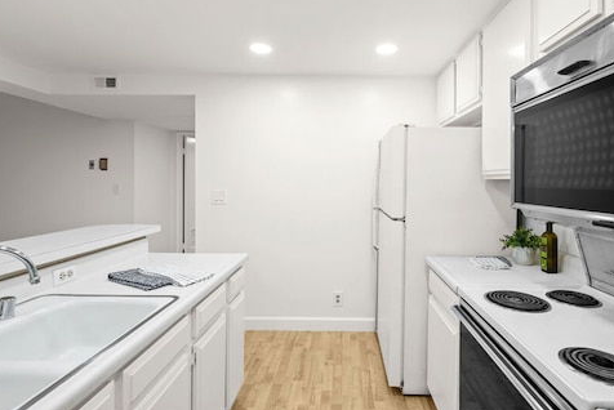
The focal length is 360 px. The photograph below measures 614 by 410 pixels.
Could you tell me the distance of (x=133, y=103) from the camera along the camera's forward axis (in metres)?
3.84

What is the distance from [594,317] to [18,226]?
19.1 feet

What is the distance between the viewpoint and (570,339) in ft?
3.33

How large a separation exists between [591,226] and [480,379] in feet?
2.30

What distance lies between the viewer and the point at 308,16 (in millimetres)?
2154

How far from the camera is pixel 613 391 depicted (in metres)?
0.75

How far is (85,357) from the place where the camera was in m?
1.10

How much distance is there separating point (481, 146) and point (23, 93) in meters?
4.06

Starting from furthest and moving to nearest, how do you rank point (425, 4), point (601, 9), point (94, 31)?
1. point (94, 31)
2. point (425, 4)
3. point (601, 9)

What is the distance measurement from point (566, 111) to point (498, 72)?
3.08ft

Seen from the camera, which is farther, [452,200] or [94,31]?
[94,31]

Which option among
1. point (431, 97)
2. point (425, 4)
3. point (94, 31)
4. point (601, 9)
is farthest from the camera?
point (431, 97)

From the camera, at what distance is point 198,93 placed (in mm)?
3432

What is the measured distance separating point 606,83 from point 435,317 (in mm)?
1492

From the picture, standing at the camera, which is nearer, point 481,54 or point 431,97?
point 481,54

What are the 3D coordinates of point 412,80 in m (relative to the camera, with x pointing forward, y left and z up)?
(3.23, -0.99, 1.17)

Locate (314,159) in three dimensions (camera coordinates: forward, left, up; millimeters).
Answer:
(3367, -82, 437)

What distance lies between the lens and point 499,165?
1.83 meters

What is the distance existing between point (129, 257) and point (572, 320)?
2.18 m

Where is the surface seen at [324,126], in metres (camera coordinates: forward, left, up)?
(3.34, -0.18, 0.74)

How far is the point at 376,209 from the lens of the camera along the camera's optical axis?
306cm

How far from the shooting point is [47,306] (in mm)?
1511

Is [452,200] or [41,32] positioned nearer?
[452,200]
